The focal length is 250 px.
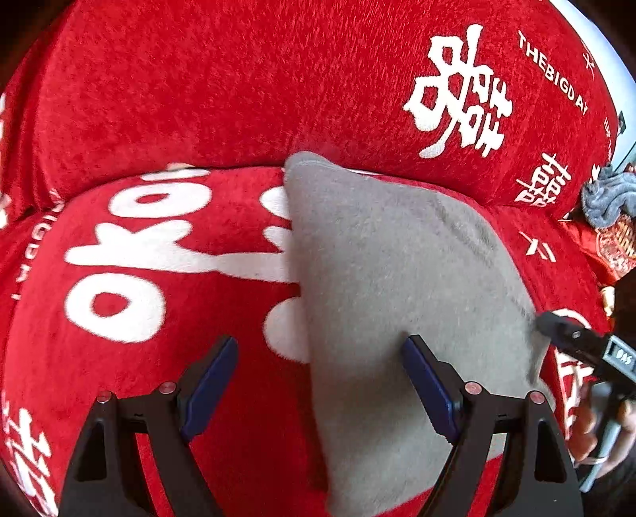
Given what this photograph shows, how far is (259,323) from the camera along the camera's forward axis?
0.539ft

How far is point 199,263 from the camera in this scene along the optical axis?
0.185 m

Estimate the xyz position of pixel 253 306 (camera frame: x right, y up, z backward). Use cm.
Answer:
(-4.8, -2.5, -17.1)

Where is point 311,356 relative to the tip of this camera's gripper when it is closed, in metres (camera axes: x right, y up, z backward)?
(-0.005, -0.016, -0.010)

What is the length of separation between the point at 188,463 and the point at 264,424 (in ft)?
0.312

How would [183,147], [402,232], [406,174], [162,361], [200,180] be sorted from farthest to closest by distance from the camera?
[406,174], [200,180], [183,147], [402,232], [162,361]

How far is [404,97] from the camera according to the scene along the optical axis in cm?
19.9

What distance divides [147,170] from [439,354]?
355 millimetres

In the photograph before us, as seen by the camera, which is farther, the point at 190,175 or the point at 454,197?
the point at 454,197

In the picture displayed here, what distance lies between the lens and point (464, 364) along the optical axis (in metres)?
0.121

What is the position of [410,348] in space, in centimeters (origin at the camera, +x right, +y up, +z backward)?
(4.3, -3.6, -10.7)

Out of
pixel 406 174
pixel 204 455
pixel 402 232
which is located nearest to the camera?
pixel 204 455

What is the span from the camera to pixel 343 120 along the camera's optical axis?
0.219 m

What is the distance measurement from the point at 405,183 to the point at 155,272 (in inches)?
12.49

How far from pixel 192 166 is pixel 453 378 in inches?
12.67

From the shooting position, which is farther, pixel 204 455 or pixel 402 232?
pixel 402 232

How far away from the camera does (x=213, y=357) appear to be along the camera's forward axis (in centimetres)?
9.0

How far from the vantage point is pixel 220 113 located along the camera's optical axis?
0.623 ft

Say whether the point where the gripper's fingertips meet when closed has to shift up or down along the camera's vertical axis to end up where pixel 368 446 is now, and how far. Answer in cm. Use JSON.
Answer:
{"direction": "down", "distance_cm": 5.2}

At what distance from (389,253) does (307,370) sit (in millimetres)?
94

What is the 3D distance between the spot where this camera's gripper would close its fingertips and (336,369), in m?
0.021

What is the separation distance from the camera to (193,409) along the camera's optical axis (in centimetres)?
6.4

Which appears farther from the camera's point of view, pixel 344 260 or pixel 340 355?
pixel 344 260

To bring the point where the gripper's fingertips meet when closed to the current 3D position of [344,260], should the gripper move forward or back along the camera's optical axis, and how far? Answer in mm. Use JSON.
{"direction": "forward", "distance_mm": 22}

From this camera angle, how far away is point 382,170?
0.970ft

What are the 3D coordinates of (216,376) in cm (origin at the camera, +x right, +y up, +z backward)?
(-4.2, -4.2, -8.6)

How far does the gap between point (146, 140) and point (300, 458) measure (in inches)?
12.56
